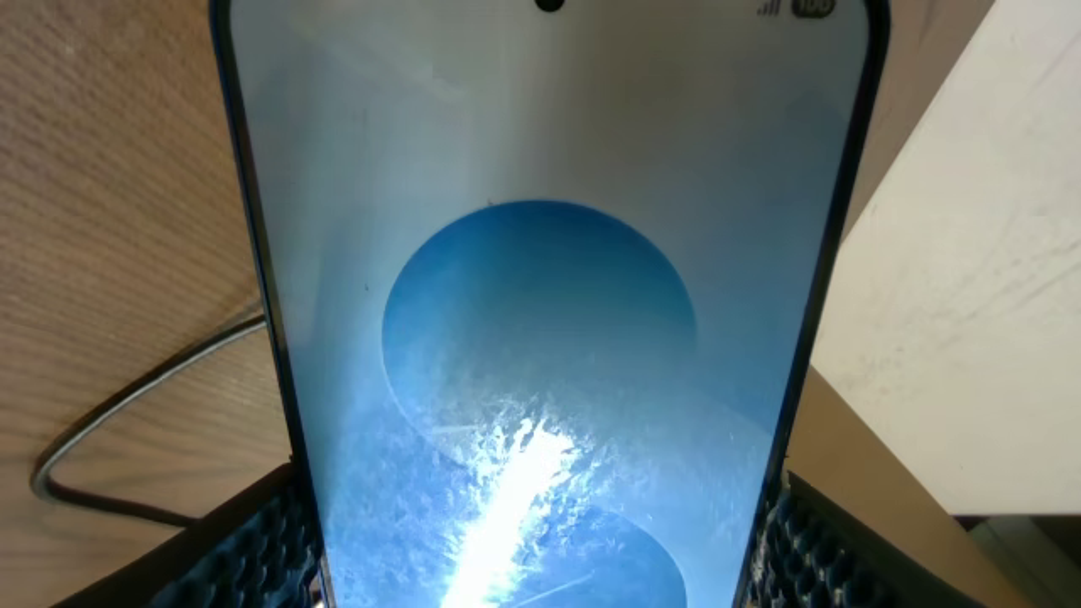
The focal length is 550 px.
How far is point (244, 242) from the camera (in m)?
0.178
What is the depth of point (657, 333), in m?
0.076
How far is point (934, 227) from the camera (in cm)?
50.8
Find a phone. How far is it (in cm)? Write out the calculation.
Location: (549, 171)
Edges: (266, 304), (821, 304)
Span in pixels = 821 − 266 = 555 px
Physical span ≈ 7.6 cm
Depth = focal length × physical span ÷ span in pixels = 550 × 7.6 ÷ 555 = 7.5 cm
